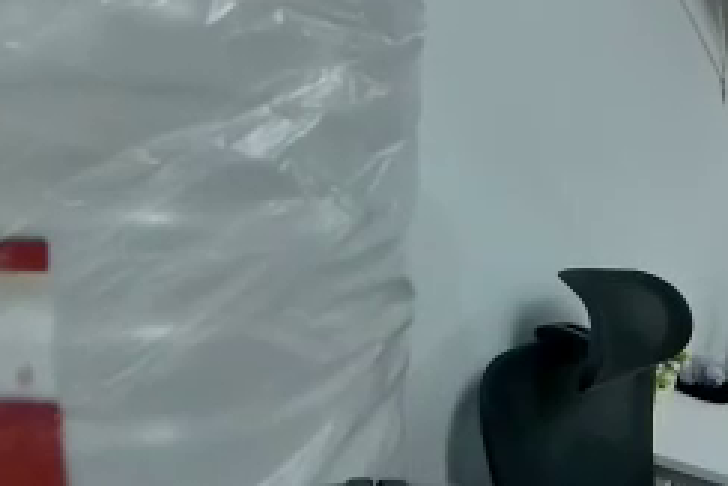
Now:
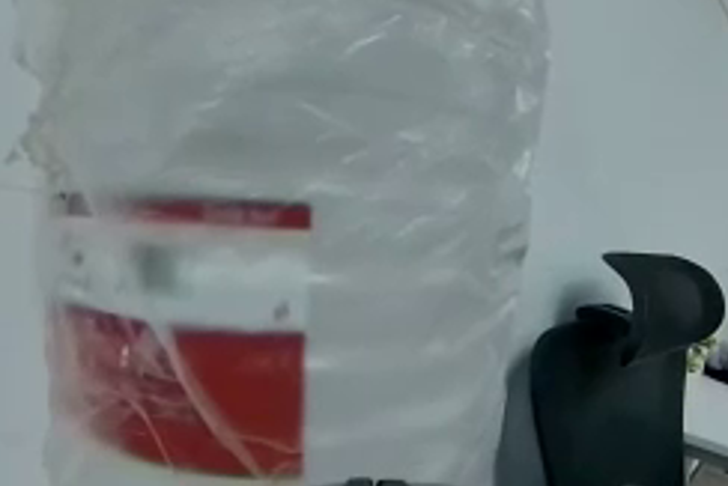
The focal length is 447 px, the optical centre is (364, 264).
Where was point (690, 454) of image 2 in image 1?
[661, 475]
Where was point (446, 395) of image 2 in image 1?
[272, 473]
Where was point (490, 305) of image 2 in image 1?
[334, 356]
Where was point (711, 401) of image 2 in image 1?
[683, 418]
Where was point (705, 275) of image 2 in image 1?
[669, 289]
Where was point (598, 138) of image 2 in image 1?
[555, 149]
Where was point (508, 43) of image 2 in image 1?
[341, 4]
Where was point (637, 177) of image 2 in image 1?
[599, 189]
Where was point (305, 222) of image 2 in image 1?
[48, 252]
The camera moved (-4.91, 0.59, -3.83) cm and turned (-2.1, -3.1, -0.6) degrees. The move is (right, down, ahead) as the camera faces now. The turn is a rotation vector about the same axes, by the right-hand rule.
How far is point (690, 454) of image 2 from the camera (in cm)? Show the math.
In image 1: (661, 475)
Lens distortion: too large to triangulate
Depth ≈ 76.4 cm
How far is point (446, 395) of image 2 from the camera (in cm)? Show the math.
In image 1: (272, 473)
Lens distortion: too large to triangulate
Depth ≈ 15.8 cm
